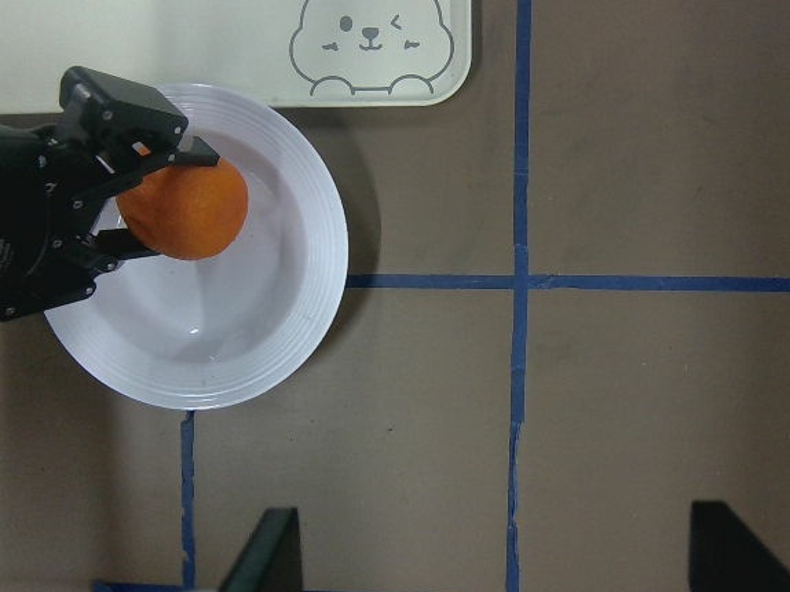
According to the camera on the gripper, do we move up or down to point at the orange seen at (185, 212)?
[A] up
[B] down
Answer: A
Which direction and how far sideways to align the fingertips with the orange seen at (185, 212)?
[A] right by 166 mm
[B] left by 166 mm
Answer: B
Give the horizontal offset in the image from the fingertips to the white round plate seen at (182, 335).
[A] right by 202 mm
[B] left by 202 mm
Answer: B
